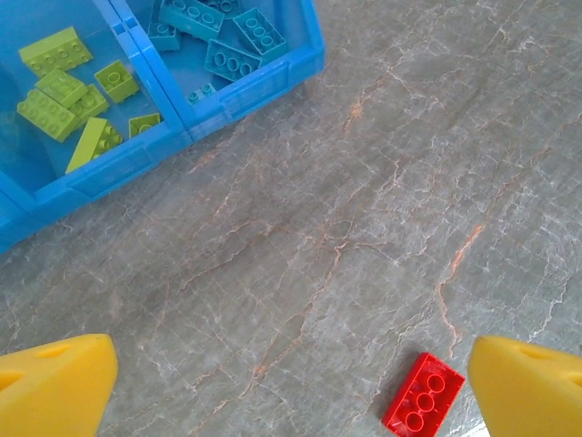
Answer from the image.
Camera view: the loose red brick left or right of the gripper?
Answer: Right
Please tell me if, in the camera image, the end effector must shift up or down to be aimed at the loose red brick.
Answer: Down
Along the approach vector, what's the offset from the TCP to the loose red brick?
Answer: 11.5 cm
